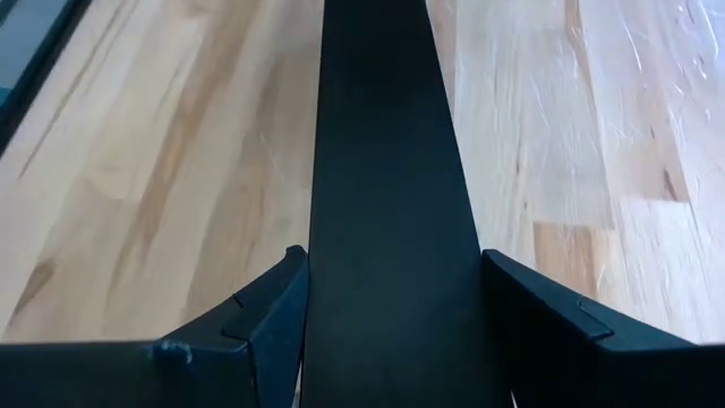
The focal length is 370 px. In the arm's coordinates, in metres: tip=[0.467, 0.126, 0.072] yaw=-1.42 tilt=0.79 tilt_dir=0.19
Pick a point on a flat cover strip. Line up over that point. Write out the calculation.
Flat cover strip: at (385, 170)
Going straight down, the gripper lands at: (398, 266)
Gap right in the picture: about -0.003 m
Gap up in the picture: about 0.027 m
Picture right, in the arm's axes = (cos(yaw), sin(yaw)) = (cos(-1.42), sin(-1.42)) = (0.150, -0.989)
Picture up, in the arm's axes = (-sin(yaw), cos(yaw)) = (0.989, 0.150)
Move = gap right * picture right + gap up * picture up = -0.003 * (0.150, -0.989) + 0.027 * (0.989, 0.150) = (0.026, 0.007) m
Target = tip + move = (0.467, 0.126) + (0.026, 0.007) = (0.493, 0.133) m
Distance to move = sqrt(0.026^2 + 0.007^2) = 0.027 m
Lined up already (within 0.02 m)? 0.027 >= 0.02, so no
